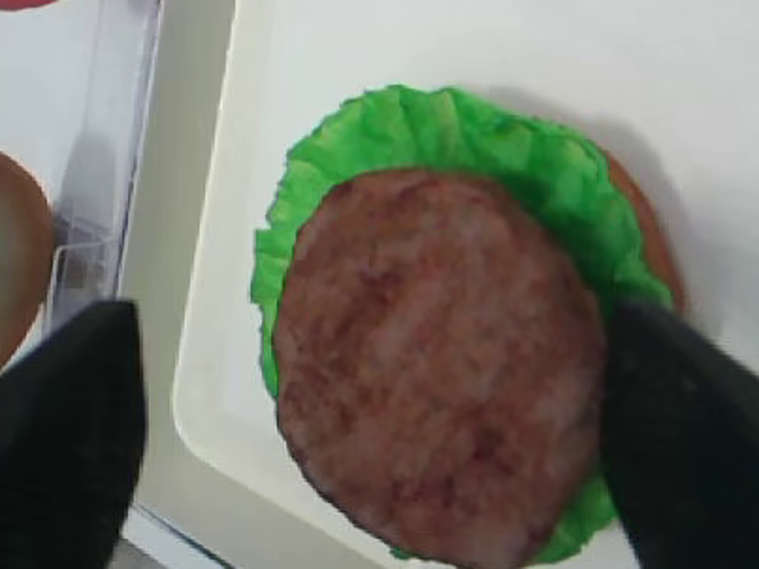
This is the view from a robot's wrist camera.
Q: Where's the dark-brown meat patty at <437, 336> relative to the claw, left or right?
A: Right
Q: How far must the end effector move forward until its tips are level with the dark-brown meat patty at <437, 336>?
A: 0.068 metres
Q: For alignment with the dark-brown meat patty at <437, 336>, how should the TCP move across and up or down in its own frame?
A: Right: 0.015 metres and down: 0.039 metres
